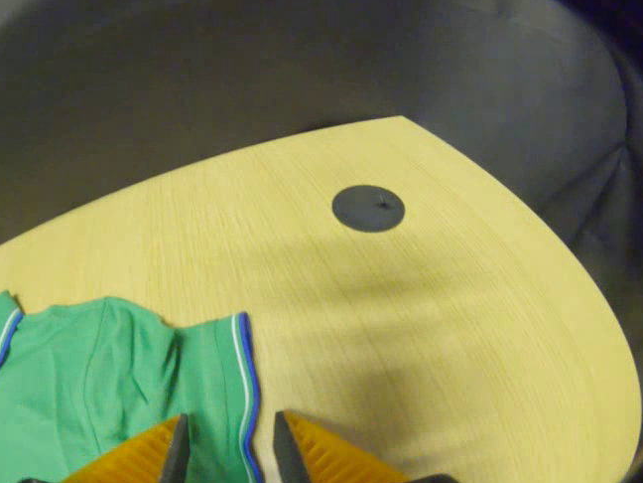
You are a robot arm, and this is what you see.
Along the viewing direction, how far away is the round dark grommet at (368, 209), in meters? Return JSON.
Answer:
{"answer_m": 0.231}
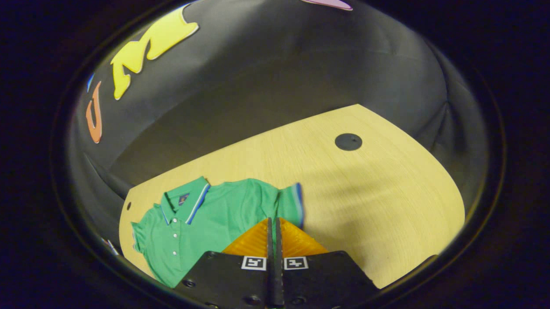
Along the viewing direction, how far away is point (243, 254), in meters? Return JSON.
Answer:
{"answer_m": 0.069}
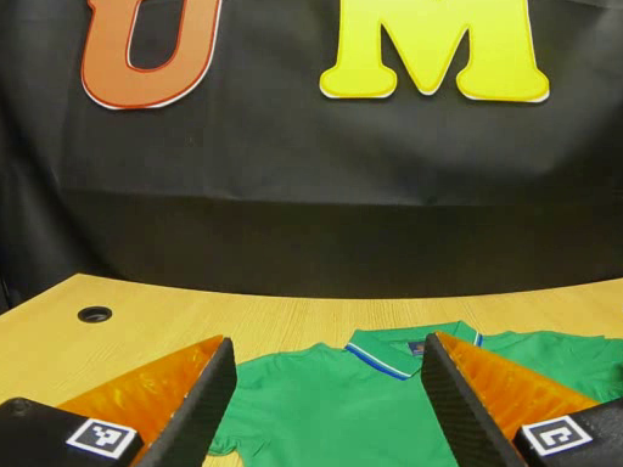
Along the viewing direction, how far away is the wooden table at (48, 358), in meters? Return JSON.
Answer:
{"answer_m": 0.357}
